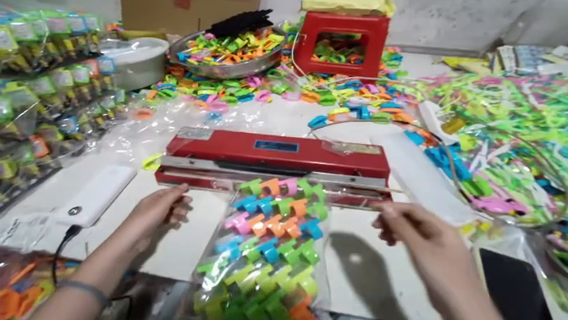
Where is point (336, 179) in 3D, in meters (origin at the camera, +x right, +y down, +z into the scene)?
(0.091, 0.040, 0.494)

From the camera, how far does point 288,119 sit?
72.7cm

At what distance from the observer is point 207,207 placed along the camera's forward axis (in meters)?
0.540

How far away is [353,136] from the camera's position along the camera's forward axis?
703 millimetres

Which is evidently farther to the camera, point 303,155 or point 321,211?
point 303,155

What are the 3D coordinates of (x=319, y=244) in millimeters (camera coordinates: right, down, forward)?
(44, 138, 391)

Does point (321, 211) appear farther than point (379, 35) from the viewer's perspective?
No

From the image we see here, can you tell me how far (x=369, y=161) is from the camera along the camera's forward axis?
539 millimetres

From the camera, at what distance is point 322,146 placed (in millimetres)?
548

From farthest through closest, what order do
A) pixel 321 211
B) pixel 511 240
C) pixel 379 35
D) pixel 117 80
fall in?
1. pixel 379 35
2. pixel 117 80
3. pixel 511 240
4. pixel 321 211

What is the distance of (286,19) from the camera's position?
3.413 ft

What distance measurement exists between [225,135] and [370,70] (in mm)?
592

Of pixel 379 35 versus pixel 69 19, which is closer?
pixel 69 19

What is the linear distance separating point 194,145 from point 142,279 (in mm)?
659

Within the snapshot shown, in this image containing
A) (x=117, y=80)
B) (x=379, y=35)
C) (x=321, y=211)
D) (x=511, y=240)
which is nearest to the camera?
(x=321, y=211)

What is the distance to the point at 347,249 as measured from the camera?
1.632 ft

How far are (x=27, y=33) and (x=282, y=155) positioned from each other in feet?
1.752

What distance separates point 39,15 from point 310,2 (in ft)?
2.156

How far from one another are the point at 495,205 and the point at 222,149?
0.544 m

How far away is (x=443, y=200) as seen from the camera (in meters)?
0.580

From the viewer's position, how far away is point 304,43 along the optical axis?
0.753 metres

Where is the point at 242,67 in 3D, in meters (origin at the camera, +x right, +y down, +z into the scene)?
(-0.123, -0.361, 0.720)

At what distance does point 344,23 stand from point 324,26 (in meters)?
0.059
